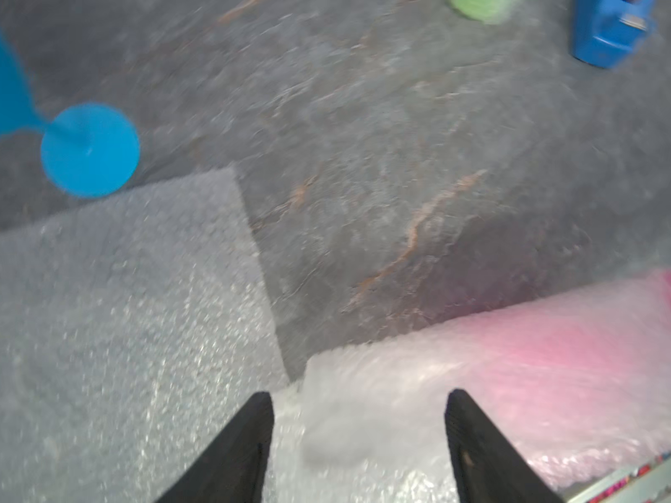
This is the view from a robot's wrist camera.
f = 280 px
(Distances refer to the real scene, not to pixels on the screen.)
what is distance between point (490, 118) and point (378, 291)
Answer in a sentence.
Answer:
My estimate is 200 millimeters.
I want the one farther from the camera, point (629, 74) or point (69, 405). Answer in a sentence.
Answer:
Point (629, 74) is farther.
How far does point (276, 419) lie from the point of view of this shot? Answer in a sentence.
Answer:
The depth is 241 millimeters.
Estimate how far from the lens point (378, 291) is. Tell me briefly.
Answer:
Somewhere near 259 millimeters.
